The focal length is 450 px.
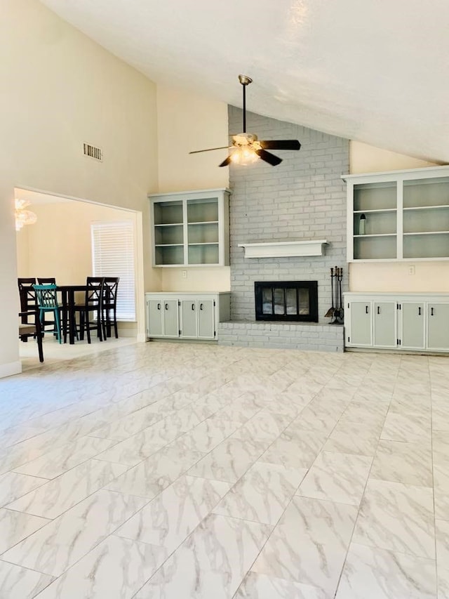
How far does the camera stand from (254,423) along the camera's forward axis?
328 cm

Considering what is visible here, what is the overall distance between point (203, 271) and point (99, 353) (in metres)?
2.28

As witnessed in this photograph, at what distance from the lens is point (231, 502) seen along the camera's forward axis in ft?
7.06

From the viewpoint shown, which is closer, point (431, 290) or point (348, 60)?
point (348, 60)

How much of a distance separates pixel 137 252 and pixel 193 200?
4.19 ft

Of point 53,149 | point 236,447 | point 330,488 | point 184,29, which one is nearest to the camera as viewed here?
point 330,488

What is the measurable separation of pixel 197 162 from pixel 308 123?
208cm

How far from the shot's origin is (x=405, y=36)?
2.90m

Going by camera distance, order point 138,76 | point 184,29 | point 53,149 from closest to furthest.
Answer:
1. point 184,29
2. point 53,149
3. point 138,76

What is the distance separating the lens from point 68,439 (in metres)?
3.01

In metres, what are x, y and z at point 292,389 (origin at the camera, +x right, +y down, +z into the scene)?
(0.65, 0.85, 4.25)

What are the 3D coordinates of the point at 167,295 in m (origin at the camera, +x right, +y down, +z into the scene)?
(-0.92, -0.06, 7.26)

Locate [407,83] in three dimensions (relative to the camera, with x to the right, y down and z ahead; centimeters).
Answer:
(149, -174, 364)

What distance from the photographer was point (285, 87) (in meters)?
5.03

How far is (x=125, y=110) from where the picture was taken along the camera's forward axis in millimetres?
6898

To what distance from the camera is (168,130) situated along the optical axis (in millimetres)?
7723

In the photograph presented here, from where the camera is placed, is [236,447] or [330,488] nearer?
[330,488]

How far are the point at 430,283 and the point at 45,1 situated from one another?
6004 mm

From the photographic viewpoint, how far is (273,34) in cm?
377

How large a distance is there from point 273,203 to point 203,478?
536cm

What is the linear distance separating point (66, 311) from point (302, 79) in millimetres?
5575

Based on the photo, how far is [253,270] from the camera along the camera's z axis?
730 centimetres

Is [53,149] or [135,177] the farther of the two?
[135,177]
